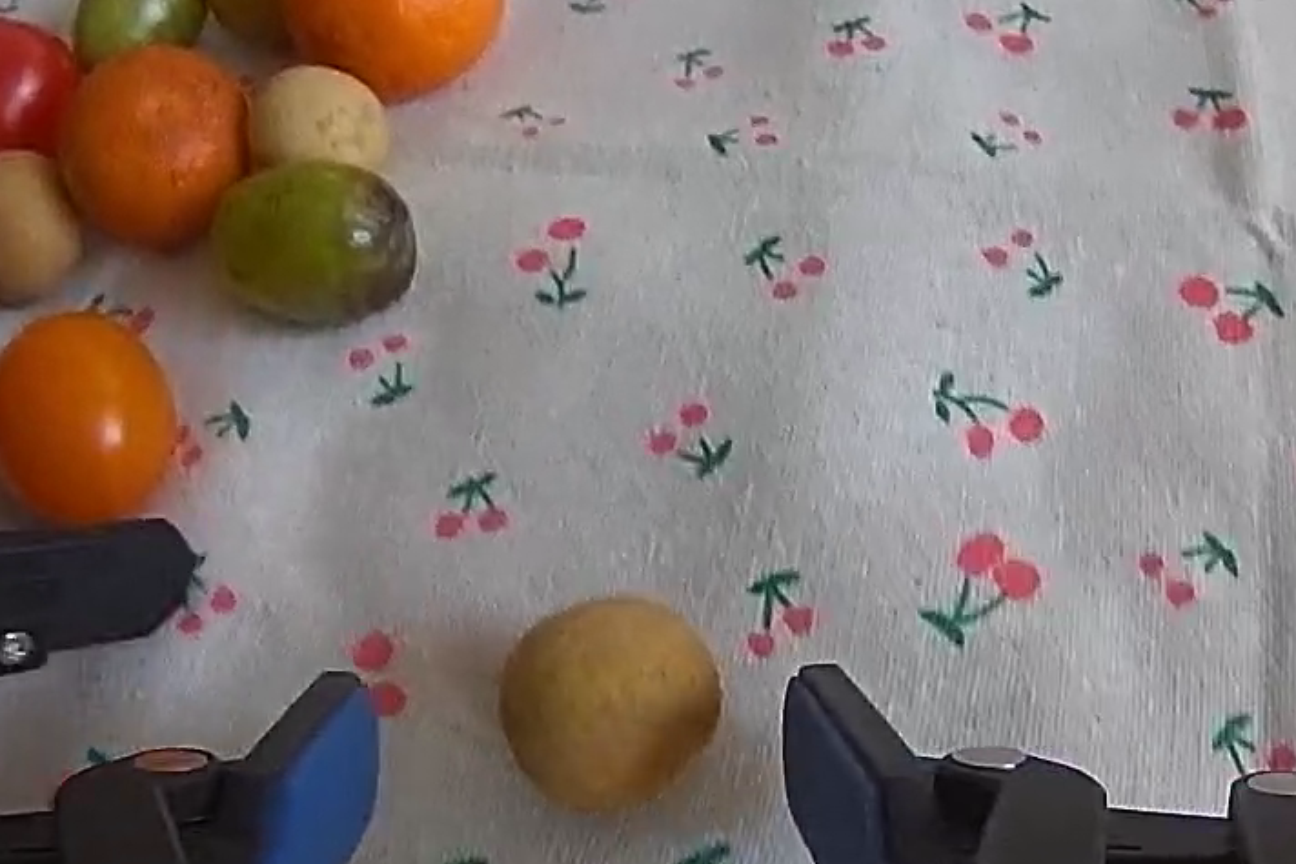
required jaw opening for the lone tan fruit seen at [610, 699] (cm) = 2.8
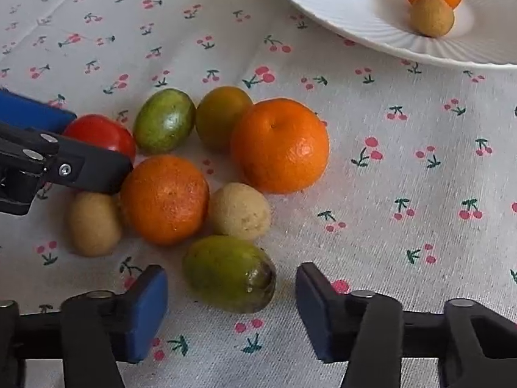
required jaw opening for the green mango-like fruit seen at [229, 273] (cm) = 3.6
